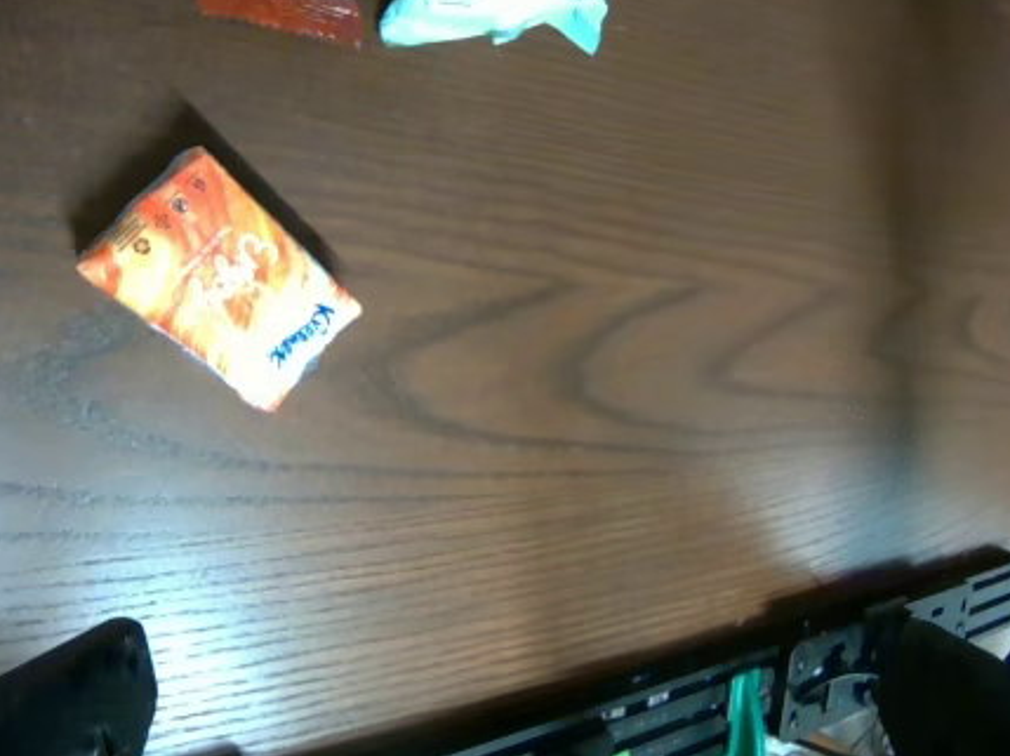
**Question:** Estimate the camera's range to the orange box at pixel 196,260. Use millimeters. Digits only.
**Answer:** 233

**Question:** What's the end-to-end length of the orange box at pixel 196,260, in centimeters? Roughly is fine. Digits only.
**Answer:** 7

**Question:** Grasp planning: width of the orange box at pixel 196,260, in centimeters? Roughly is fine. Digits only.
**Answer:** 5

